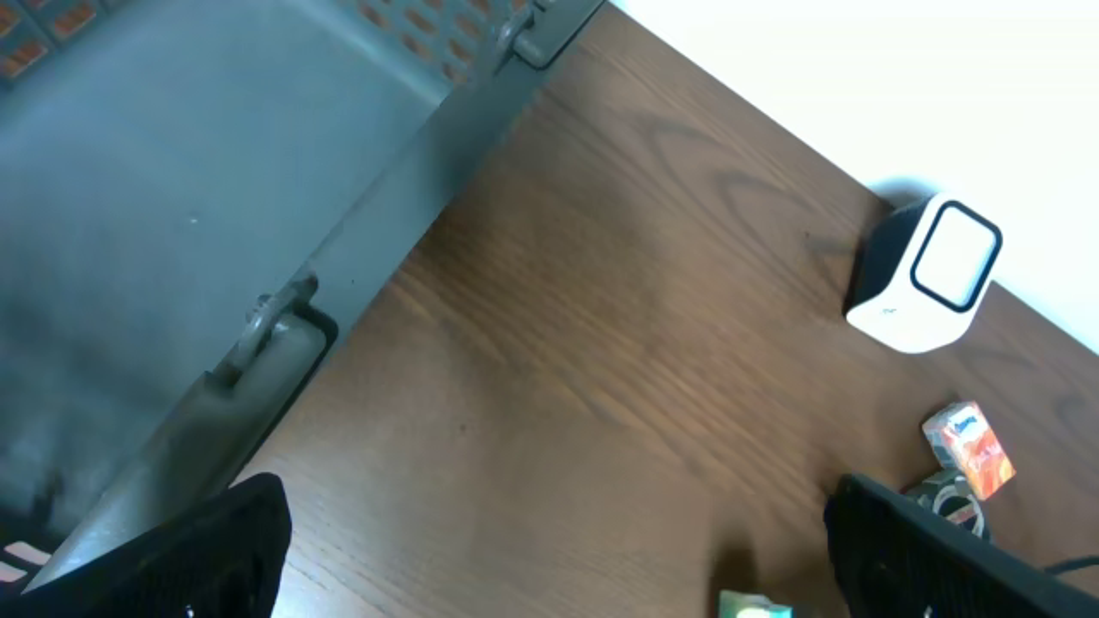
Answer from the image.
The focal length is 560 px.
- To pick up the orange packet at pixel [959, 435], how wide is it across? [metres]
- About 0.056 metres
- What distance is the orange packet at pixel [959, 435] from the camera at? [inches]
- About 19.1 inches
